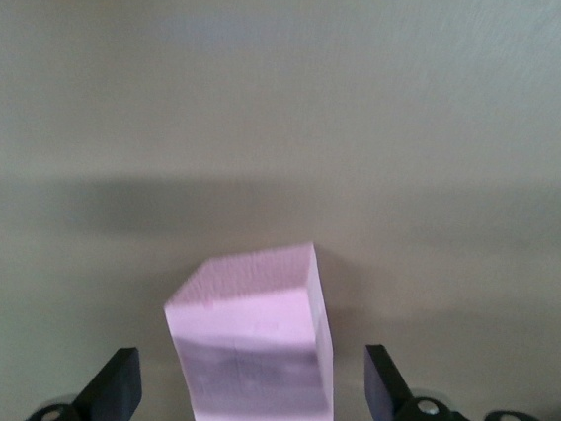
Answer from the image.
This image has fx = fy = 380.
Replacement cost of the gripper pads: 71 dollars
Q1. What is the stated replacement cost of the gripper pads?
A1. 71 dollars

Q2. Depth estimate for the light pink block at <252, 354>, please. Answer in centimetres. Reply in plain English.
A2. Close to 13.9cm.

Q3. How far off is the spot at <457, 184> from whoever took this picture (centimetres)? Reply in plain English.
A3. Looks like 17.5cm.

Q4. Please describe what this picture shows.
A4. A light pink block sits on a plain greyish-beige surface between two black gripper fingers at the bottom edge of the view.

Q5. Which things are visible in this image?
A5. A light pink block, two black gripper fingers and a plain greyish-beige surface are visible.

